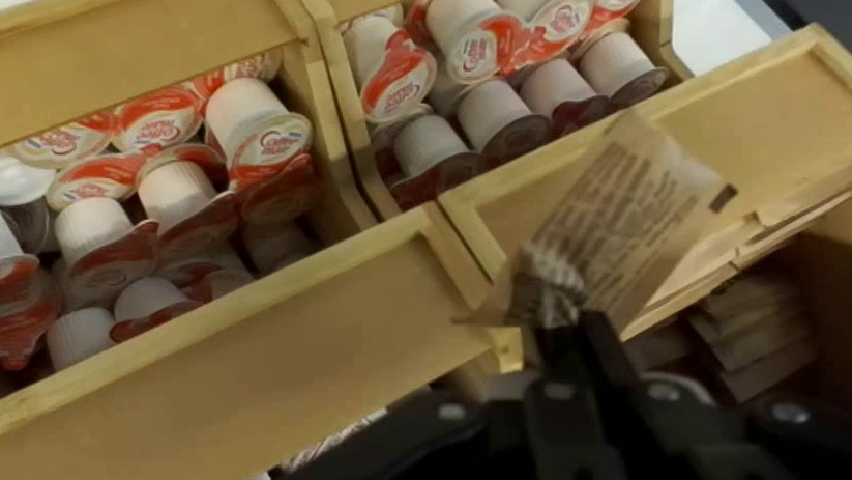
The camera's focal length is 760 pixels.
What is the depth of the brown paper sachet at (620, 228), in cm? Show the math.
Real size ≈ 4.5 cm
Edges: (544, 327), (682, 149)
Size in pixels = √((682 − 544)² + (327 − 149)²) = 225 px
Distance from the camera = focal length × real size / size in pixels = 760 × 4.5 / 225 = 15.2 cm
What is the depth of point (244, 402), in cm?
20.3
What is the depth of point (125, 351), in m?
0.204
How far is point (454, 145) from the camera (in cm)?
31.0
